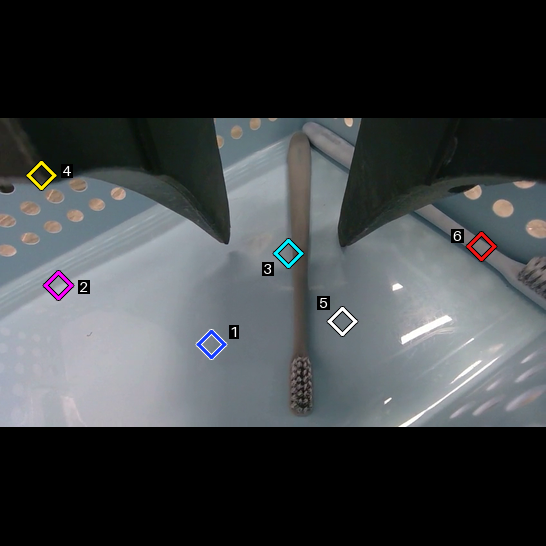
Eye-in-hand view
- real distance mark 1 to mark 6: 13.2 cm.
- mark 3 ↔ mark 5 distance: 4.8 cm.
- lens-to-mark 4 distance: 3.3 cm.
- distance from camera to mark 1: 13.0 cm.
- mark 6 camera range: 12.6 cm.
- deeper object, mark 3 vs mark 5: Mark 3.
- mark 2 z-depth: 17.1 cm.
